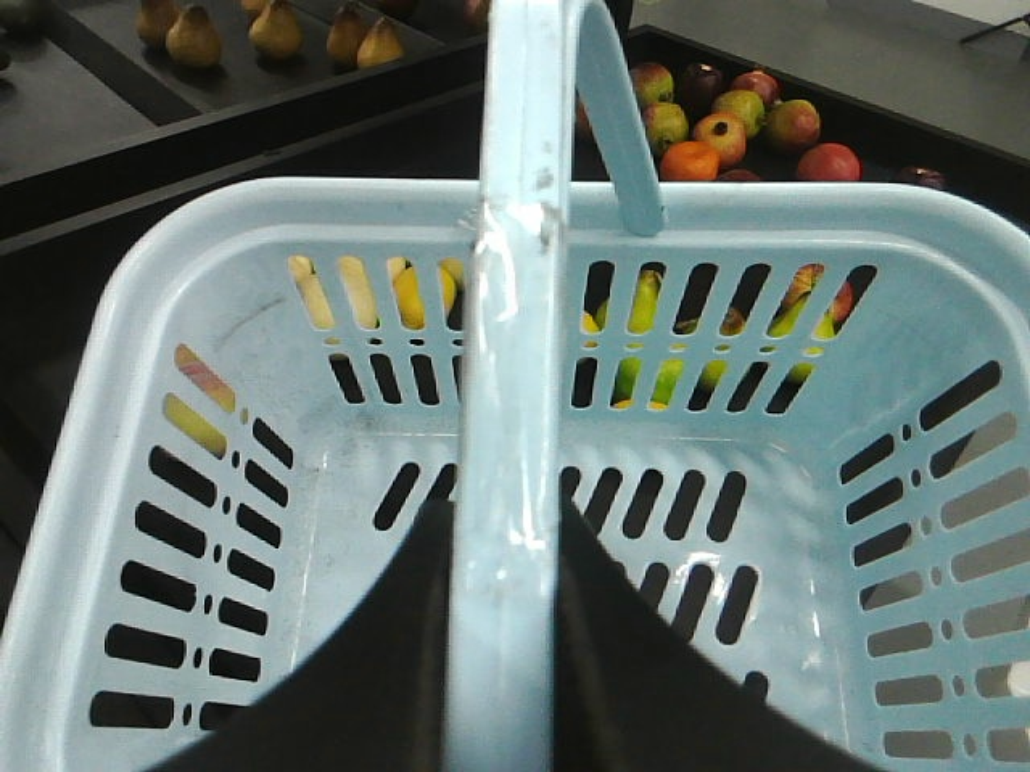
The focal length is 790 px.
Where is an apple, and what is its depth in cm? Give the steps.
Position in the image: (720, 129)
Edges: (705, 116), (742, 159)
Size in pixels = √((742 - 705)² + (159 - 116)²) = 57 px
True size ≈ 7.3 cm
Depth = focal length · true size / size in pixels = 790 · 7.3 / 57 = 101.2 cm
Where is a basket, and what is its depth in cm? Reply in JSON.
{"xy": [813, 507], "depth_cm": 32.6}
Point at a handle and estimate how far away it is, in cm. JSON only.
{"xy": [544, 41], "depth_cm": 12.5}
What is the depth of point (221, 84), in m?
1.173
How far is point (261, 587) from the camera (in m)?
0.299
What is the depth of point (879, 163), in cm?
105.6
